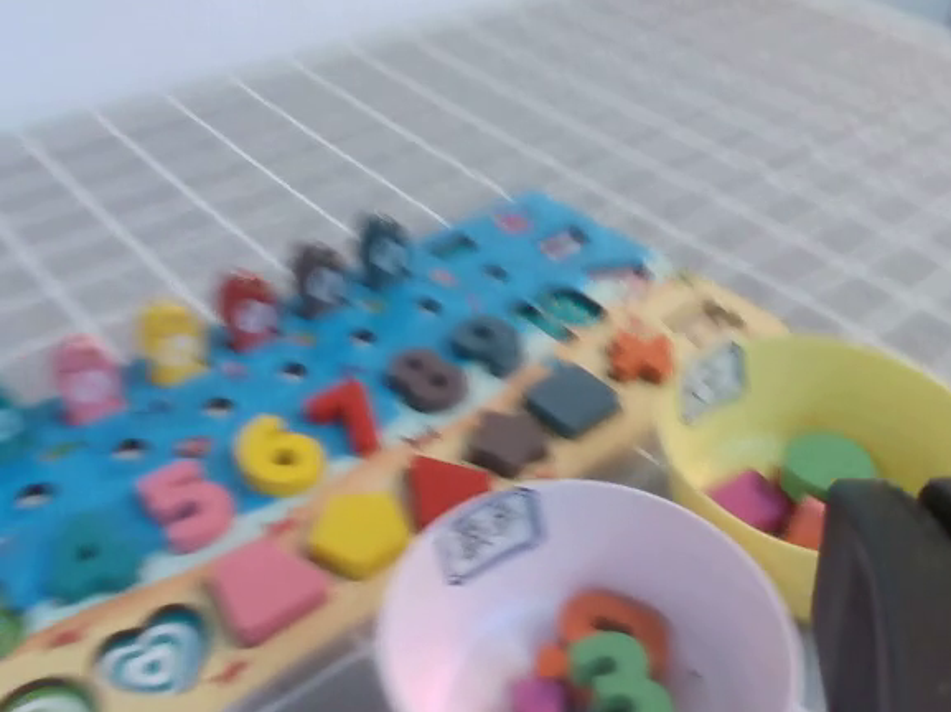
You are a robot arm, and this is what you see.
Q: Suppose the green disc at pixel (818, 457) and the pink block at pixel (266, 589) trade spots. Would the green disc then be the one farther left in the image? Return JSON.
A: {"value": "yes"}
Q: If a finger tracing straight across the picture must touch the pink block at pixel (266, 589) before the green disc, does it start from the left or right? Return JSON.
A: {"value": "left"}
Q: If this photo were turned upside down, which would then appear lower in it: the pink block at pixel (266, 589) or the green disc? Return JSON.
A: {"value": "the green disc"}
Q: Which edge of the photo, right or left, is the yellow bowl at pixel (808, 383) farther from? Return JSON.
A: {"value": "left"}
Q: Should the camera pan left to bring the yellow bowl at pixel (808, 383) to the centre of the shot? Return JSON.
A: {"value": "no"}
